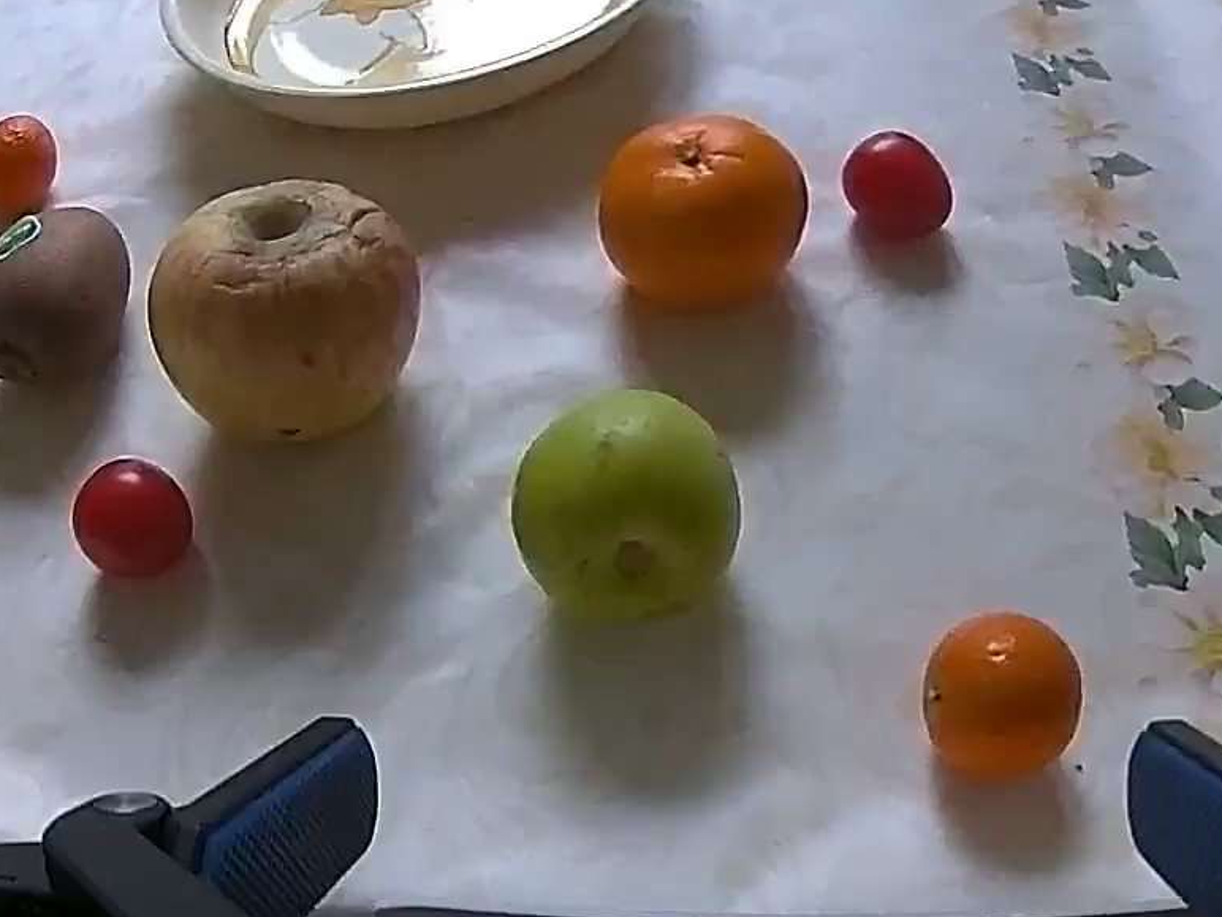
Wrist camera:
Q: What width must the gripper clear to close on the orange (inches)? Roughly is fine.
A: Around 2 in across.
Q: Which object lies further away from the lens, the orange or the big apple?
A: I'd go with the orange.
